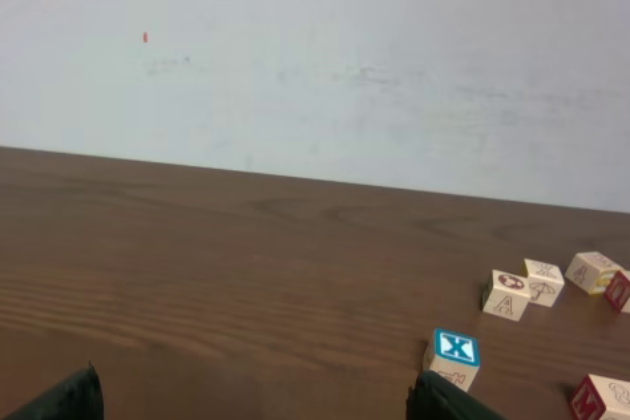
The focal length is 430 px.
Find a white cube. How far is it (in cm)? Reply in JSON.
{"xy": [544, 274], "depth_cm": 39.0}
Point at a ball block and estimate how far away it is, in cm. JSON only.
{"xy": [453, 359], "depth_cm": 29.2}
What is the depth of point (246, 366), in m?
0.32
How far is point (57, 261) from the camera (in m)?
0.41
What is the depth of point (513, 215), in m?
0.56
